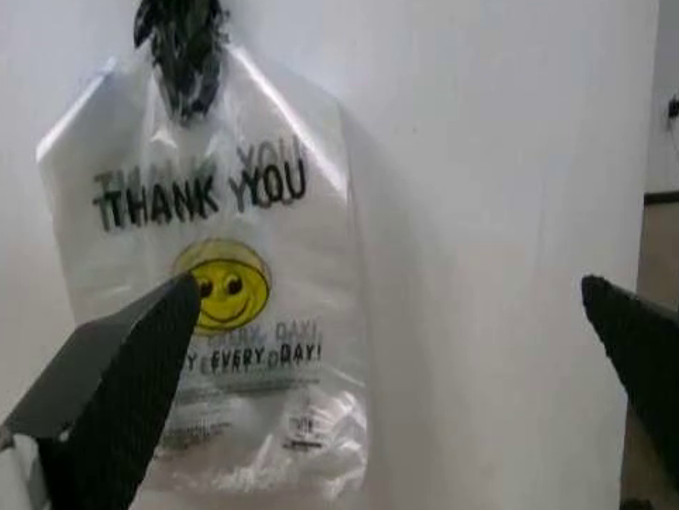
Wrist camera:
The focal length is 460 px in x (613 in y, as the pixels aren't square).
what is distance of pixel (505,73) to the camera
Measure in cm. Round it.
It's 50 centimeters away.

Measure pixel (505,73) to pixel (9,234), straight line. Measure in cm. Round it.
About 59 centimeters, straight-line.

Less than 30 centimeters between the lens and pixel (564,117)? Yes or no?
no

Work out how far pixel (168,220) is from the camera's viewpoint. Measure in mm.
Close to 495 millimeters.

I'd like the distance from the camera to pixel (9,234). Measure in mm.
About 535 millimeters from the camera.

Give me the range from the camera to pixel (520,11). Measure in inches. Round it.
Pixel (520,11) sits about 19 inches away.

